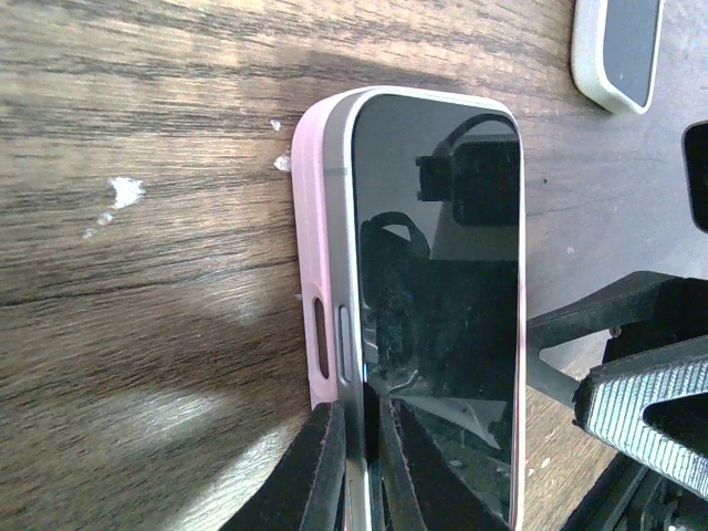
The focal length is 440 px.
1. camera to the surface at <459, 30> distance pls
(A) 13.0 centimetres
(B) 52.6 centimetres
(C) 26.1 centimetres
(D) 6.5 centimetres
(A) 13.0 centimetres
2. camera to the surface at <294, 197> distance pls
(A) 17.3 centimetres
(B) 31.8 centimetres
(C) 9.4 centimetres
(C) 9.4 centimetres
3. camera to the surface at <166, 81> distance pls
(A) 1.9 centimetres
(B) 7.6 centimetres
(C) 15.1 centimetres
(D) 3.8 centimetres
(B) 7.6 centimetres
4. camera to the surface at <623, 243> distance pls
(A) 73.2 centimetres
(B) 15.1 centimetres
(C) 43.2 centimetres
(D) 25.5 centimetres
(D) 25.5 centimetres
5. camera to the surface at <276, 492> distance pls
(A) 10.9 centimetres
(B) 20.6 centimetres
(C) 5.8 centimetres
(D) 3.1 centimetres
(C) 5.8 centimetres
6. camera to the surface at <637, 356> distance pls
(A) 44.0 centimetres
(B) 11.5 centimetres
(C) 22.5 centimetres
(B) 11.5 centimetres
